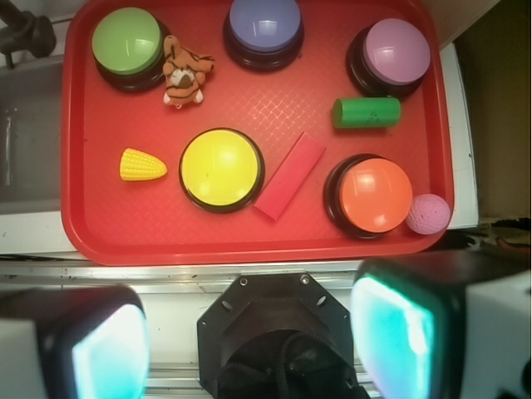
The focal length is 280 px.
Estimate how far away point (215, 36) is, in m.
0.29
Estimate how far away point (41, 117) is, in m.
0.31
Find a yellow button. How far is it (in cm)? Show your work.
Location: (221, 167)
Opposite edges: (221, 128), (221, 213)
Apparent size = 213 − 128 = 85 px
Real size ≈ 8.1 cm
Depth = focal length × real size ÷ apparent size = 280 × 8.1 ÷ 85 = 26.7 cm
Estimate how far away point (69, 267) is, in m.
0.28
